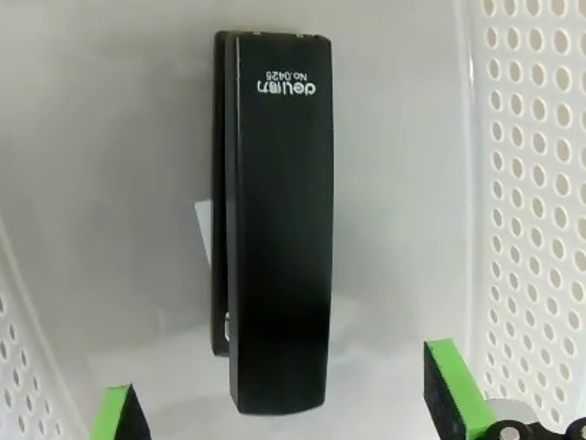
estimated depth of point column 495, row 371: 22 centimetres
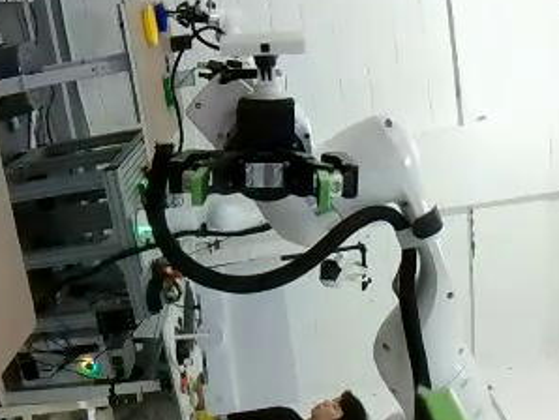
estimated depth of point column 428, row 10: 394 centimetres
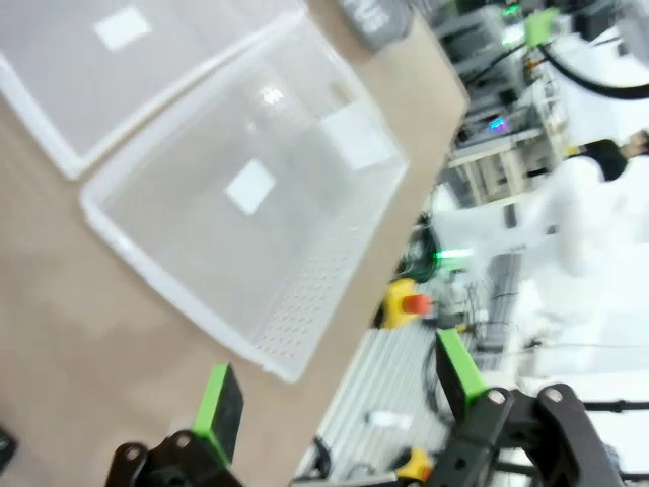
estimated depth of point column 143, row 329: 27 centimetres
